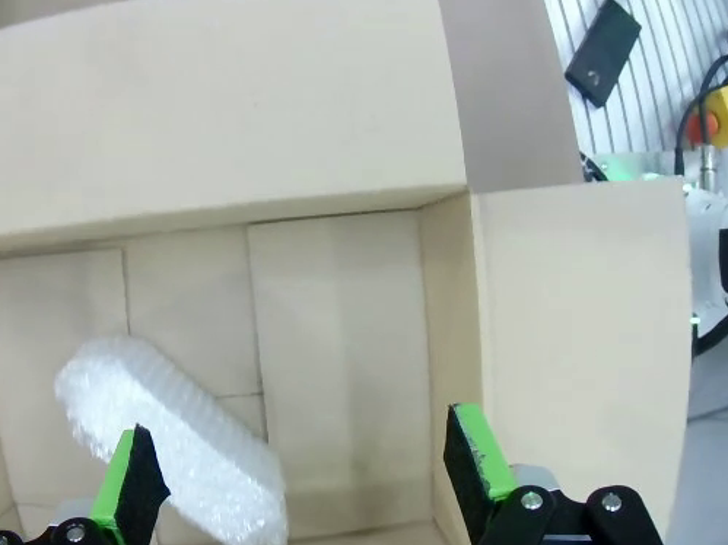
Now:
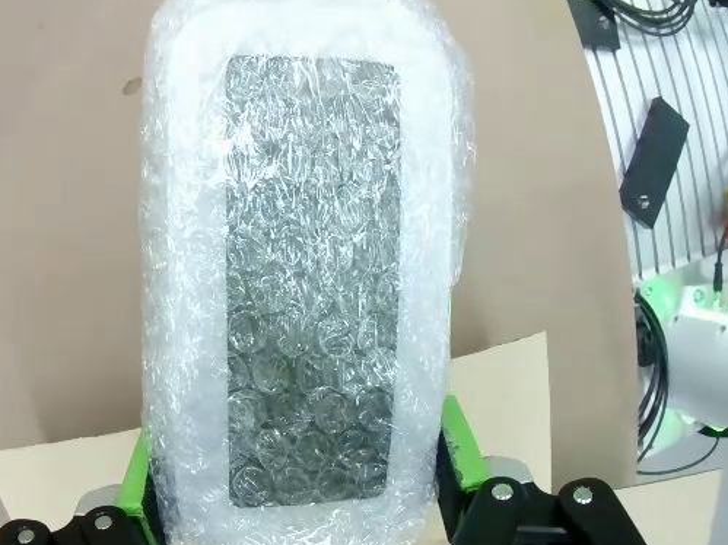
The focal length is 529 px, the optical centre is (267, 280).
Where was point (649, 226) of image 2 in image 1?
[601, 105]
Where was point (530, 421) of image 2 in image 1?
[427, 64]
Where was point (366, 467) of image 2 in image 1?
out of view
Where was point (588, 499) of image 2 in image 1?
on the gripper
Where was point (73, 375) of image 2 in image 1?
out of view
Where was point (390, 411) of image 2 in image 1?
out of view
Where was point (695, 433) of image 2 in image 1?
hidden
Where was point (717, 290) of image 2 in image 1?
[678, 174]
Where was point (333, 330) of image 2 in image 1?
out of view
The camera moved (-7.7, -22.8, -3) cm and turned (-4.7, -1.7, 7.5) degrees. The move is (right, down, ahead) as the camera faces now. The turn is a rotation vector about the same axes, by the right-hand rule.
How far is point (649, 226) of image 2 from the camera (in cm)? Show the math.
Same point in image 1: (601, 105)
Lens distortion: too large to triangulate
Depth by eye ~ 49.2 cm
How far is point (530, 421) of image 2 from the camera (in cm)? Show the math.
Same point in image 1: (427, 64)
Lens distortion: too large to triangulate
Depth by eye ~ 27.4 cm
